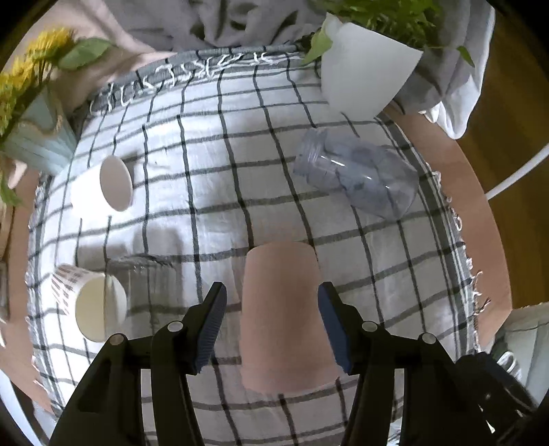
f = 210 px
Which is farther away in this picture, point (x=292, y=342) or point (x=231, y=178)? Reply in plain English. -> Between point (x=231, y=178) and point (x=292, y=342), the one that lies farther from the camera is point (x=231, y=178).
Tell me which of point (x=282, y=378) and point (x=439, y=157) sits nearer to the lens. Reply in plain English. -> The nearer to the camera, of point (x=282, y=378) and point (x=439, y=157), is point (x=282, y=378).
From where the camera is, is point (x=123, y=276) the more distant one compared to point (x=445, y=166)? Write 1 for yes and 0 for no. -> 0
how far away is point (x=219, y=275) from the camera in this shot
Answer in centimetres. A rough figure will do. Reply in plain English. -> Looking through the camera, point (x=219, y=275) is about 20 centimetres away.
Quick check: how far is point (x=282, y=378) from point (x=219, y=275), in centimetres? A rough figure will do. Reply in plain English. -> The vector from point (x=282, y=378) to point (x=219, y=275) has a length of 12 centimetres.
